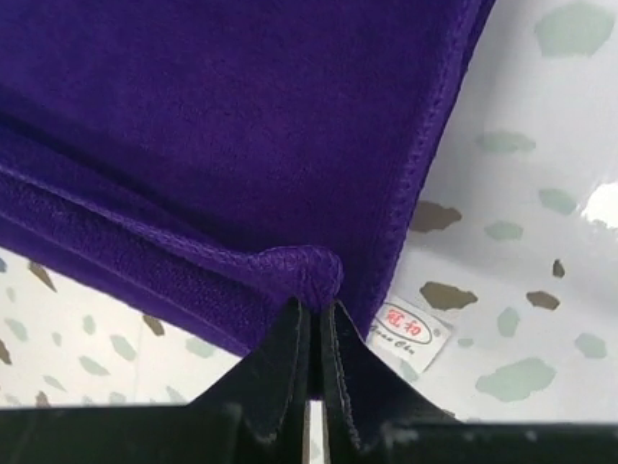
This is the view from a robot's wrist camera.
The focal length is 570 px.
1. What distance separates the point at (569, 18) from the point at (388, 250)? [cm]
about 8.7 cm
2. What distance separates the point at (103, 167) from the point at (612, 61)? [cm]
about 17.8 cm
3. What distance separates the point at (444, 310) from the point at (190, 176)? [cm]
about 10.4 cm
4. Camera distance of the point at (612, 61)? [cm]
about 15.1 cm
5. How far is the point at (388, 250) from where the picture was taken? [cm]
about 19.1 cm
6. Estimate how far from the lens the point at (103, 167) is. [cm]
about 22.2 cm
